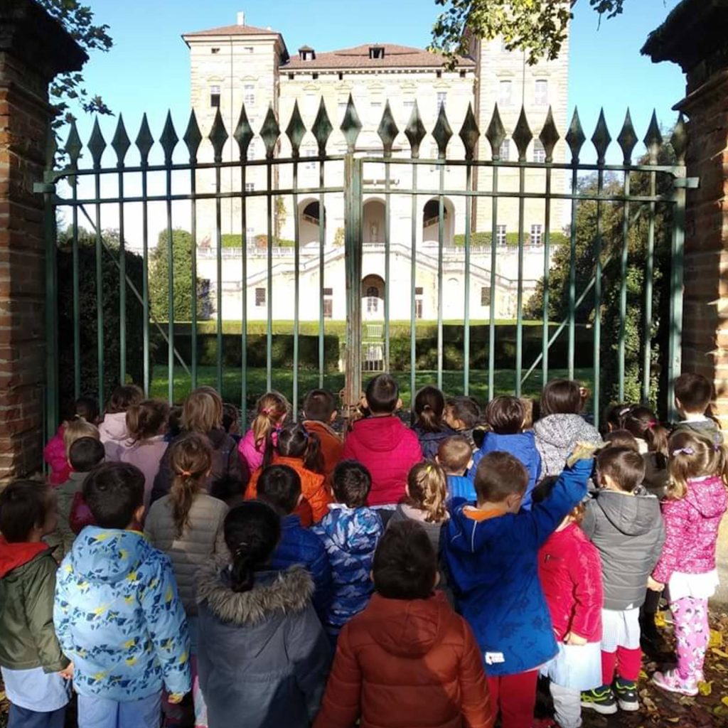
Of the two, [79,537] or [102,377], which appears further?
[102,377]

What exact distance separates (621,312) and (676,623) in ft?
6.61

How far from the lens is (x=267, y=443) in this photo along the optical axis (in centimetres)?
365

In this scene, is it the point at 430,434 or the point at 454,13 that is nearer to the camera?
the point at 430,434

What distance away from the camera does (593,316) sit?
15.5 ft

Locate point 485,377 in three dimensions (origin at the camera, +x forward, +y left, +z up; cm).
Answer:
(1586, -287, -33)

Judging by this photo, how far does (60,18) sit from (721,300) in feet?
31.8

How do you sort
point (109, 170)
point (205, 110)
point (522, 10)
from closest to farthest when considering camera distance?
point (109, 170)
point (522, 10)
point (205, 110)

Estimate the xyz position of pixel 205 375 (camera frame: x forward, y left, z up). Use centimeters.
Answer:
(1496, 353, -26)

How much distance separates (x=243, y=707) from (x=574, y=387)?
89.9 inches

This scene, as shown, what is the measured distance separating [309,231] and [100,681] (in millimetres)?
39494

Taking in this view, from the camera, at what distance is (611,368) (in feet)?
19.8

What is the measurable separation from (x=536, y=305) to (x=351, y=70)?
22785 mm

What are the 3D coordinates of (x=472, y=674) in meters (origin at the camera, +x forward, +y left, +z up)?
(2.11, -0.34, -0.97)

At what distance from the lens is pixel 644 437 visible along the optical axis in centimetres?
382

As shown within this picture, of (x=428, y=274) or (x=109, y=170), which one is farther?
(x=428, y=274)

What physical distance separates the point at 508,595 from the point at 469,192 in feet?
8.30

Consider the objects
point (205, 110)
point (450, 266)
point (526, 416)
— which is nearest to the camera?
point (526, 416)

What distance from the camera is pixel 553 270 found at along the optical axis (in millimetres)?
19484

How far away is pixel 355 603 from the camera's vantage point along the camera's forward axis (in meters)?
2.85

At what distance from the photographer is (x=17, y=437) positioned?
14.7 ft

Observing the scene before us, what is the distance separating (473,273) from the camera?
1109 inches

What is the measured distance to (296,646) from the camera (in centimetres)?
222
